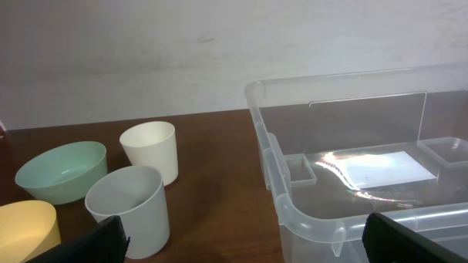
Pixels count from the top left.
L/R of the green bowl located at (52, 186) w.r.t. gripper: left
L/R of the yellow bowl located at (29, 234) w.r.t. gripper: left
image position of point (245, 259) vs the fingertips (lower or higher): lower
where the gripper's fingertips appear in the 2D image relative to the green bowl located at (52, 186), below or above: below
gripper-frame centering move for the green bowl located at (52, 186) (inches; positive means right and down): -10.2, 5.0
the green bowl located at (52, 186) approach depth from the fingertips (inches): 7.7
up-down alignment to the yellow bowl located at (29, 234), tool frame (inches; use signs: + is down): 6.6
